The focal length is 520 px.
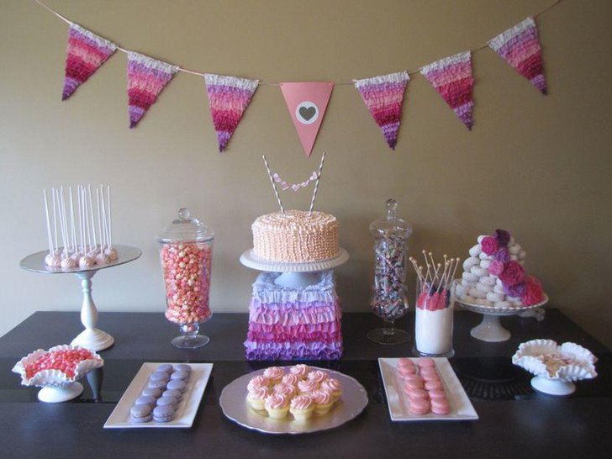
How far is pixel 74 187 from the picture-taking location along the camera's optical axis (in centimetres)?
168

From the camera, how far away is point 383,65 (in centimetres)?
161

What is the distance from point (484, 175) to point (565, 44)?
0.46 meters

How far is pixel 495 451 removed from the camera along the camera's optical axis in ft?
3.28

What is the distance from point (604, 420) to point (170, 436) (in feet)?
2.97

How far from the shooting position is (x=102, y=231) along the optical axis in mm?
1694

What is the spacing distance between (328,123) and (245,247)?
485mm

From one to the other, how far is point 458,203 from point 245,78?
2.59 feet

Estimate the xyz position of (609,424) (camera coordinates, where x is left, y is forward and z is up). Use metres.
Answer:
(-0.63, 1.08, -0.41)

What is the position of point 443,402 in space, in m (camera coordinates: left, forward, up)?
(-0.30, 1.12, -0.37)

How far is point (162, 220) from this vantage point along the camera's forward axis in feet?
5.57

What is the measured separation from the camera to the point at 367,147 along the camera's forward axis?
5.40 feet

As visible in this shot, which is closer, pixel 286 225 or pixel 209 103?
pixel 286 225

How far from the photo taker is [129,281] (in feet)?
5.69

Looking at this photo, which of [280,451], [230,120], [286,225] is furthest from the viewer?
[230,120]

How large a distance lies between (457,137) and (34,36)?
1.36 meters

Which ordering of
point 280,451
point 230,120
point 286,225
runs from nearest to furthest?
1. point 280,451
2. point 286,225
3. point 230,120

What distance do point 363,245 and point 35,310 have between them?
1.13m

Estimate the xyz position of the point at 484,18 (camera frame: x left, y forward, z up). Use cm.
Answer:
(-55, 159, 65)

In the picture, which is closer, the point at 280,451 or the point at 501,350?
the point at 280,451

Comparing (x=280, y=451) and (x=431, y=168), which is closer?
(x=280, y=451)

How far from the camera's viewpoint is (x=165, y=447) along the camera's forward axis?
3.33 feet

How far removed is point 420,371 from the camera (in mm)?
1252
